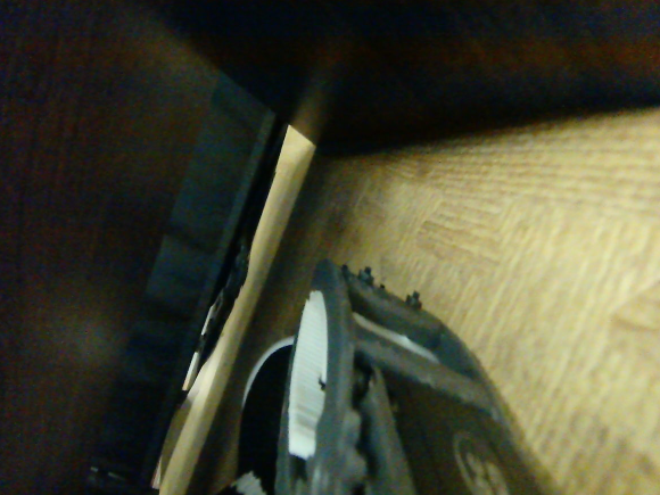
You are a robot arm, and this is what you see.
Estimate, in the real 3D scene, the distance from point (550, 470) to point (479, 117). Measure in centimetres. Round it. The real-world distance between point (550, 470) and point (479, 117) is approximately 8 cm.
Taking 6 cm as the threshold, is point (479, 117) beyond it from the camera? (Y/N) Y
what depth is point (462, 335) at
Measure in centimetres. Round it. Relative to the camera, point (462, 335) sits at a depth of 7 cm.
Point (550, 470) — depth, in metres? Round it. The distance from the camera to point (550, 470) is 0.05 m.
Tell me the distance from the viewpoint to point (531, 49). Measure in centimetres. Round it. In camera coordinates, point (531, 49) has a depth of 6 cm.
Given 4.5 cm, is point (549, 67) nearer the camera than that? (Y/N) N
